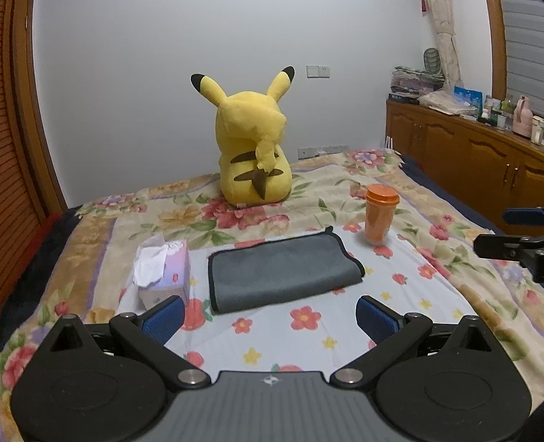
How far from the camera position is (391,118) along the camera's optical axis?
1.85 metres

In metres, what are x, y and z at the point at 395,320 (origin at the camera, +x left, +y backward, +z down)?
(-0.052, -0.097, 0.041)

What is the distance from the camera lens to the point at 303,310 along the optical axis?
45.1 centimetres

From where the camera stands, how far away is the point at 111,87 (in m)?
1.33

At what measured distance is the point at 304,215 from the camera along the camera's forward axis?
786mm

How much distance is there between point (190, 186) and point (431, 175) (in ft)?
4.96

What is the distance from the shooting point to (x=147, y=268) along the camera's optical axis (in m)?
0.46

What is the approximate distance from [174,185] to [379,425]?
1.11 meters

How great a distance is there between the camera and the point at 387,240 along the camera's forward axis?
624 millimetres

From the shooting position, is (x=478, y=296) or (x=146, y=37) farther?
(x=146, y=37)

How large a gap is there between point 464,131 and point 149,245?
161.0 cm

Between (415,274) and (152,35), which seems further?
(152,35)

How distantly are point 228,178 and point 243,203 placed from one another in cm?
9.2

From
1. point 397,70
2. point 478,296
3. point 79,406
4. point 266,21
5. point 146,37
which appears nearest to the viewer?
point 79,406

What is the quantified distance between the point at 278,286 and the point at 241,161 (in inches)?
17.76

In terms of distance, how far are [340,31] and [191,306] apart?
1938mm

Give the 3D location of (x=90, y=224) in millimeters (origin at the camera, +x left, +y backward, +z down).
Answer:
(618, -756, 1)

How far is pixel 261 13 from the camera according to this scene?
4.412 ft

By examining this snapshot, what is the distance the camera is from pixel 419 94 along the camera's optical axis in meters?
1.52

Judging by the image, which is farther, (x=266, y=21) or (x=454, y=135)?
(x=266, y=21)

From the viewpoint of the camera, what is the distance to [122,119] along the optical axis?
4.775 feet

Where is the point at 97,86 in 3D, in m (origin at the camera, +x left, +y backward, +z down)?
(1.127, -1.286, -0.897)

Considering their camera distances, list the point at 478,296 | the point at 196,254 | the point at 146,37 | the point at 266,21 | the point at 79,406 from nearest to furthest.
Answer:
the point at 79,406, the point at 478,296, the point at 196,254, the point at 146,37, the point at 266,21
